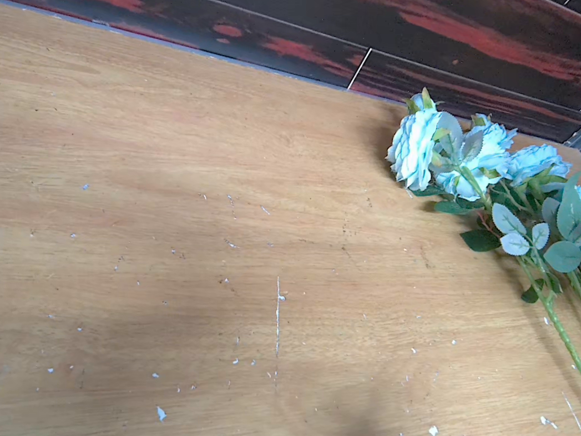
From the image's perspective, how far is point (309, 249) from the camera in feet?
1.043

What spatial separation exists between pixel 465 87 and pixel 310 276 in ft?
1.424

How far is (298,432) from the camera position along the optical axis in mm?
220

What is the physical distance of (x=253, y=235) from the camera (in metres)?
0.302

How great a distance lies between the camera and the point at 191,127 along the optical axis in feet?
1.149

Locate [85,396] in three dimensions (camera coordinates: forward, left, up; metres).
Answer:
(0.185, 0.111, -0.091)

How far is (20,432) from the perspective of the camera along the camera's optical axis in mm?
165

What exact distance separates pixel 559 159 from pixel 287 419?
1.420ft

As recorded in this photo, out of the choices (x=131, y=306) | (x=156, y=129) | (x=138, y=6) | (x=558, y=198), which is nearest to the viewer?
(x=131, y=306)

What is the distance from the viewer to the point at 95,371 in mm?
194

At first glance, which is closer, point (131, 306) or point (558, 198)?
point (131, 306)

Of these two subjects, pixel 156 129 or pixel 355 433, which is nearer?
pixel 355 433

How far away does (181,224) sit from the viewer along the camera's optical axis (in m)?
0.280

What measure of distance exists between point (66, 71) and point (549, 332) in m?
0.511

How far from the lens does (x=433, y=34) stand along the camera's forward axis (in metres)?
0.511

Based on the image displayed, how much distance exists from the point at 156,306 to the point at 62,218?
0.087 metres

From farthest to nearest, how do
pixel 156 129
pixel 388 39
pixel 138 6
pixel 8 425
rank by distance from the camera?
pixel 388 39, pixel 138 6, pixel 156 129, pixel 8 425

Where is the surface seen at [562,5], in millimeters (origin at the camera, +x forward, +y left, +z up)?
(529, -340, 246)

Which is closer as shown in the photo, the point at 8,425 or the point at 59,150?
the point at 8,425

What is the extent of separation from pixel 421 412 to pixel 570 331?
0.238 m

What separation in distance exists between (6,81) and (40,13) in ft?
0.343

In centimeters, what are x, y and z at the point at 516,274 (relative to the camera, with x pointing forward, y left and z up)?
(42.1, -24.5, -6.0)

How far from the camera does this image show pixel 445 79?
0.569m
